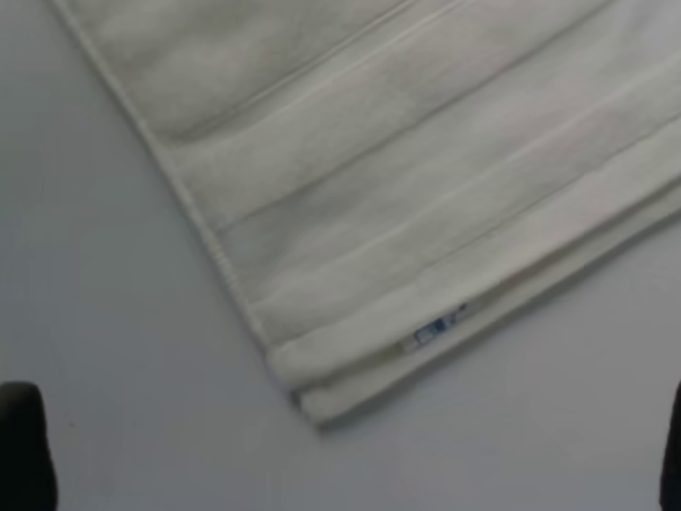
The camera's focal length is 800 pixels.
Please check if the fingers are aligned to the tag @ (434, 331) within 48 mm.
nope
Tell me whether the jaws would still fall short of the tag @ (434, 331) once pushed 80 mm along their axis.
yep
